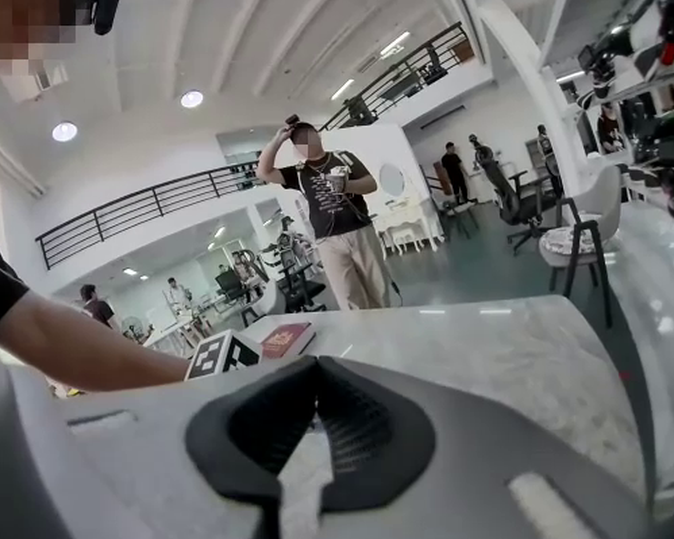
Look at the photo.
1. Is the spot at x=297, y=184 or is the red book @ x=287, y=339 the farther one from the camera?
spot at x=297, y=184
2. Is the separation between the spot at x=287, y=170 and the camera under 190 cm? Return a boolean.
true
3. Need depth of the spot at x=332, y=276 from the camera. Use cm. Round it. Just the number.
145
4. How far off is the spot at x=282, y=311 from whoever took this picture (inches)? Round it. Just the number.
67
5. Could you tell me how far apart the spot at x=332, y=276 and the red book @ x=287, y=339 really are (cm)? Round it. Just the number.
86
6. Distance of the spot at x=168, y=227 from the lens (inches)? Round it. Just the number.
154
